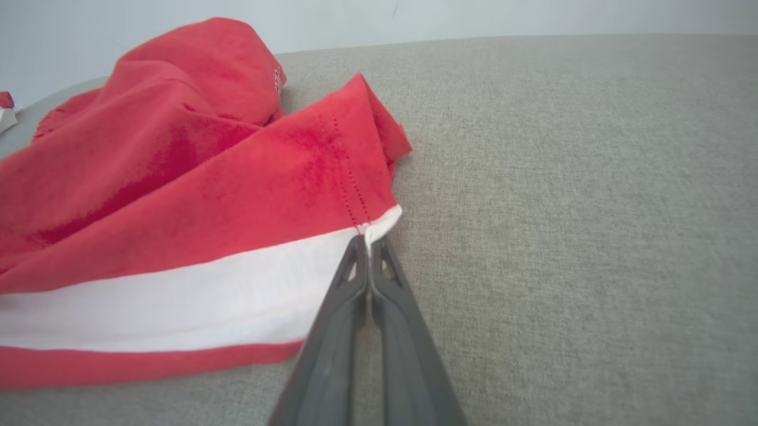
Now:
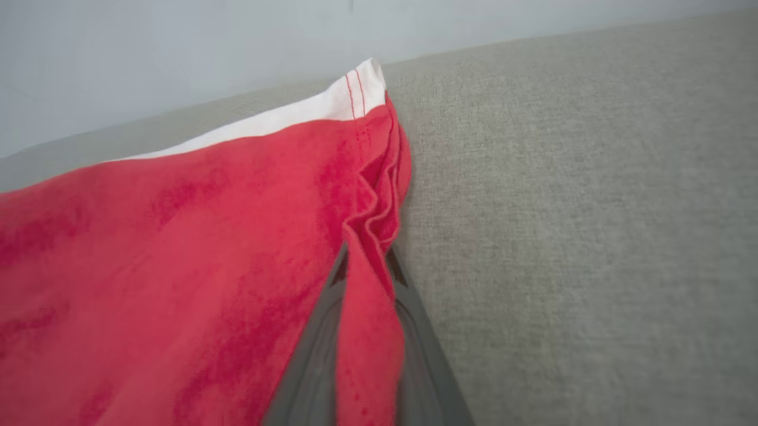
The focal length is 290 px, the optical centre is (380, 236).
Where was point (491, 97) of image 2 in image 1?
[461, 45]
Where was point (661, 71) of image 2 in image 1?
[540, 42]
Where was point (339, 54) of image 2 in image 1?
[371, 42]
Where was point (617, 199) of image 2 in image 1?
[502, 68]
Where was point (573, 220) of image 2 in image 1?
[483, 72]
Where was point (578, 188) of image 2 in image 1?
[488, 66]
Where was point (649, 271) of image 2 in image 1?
[506, 82]
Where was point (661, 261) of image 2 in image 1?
[511, 80]
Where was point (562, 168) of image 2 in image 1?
[484, 62]
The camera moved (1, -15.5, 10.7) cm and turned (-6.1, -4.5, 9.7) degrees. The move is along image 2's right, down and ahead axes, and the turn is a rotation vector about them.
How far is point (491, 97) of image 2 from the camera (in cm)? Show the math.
Same point in image 1: (461, 45)
Lens distortion: small
Corrected for the turn = (461, 45) rotated by (6.1, 4.5, -9.7) degrees = (454, -22)
Shift in y = -22 − 97 = -119 px
Pixels from centre = -22 − 236 = -258 px
Depth = (focal length × move down − pixels from centre × move ahead) ÷ shift = (290 × (-15.5) − (-258) × 10.7) ÷ (-119) = (-4495 − (-2760.6)) ÷ (-119) = -1734.4 ÷ (-119) = 14.6 cm
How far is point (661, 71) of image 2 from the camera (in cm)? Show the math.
Same point in image 1: (540, 42)
Lens distortion: too large to triangulate
Depth ≈ 11.8 cm
